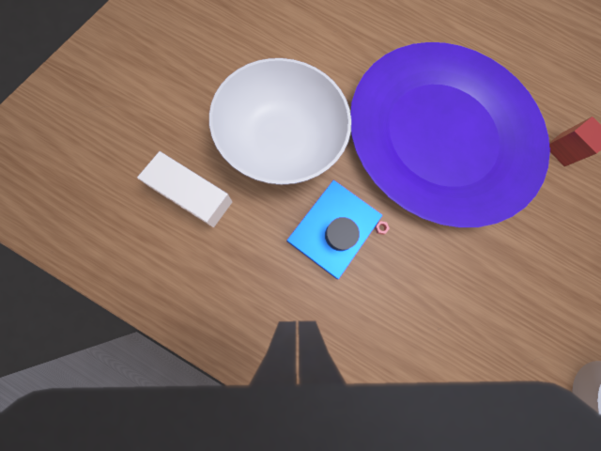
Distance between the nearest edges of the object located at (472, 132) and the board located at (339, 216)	1.9 cm
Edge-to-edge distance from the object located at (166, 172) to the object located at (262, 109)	2.6 cm
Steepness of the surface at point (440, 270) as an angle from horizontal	0 degrees
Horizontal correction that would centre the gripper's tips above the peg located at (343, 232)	8.6 cm
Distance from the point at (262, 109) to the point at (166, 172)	13.0 cm
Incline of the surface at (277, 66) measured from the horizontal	70 degrees
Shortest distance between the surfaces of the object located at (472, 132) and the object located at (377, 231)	2.3 cm
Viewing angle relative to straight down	13 degrees
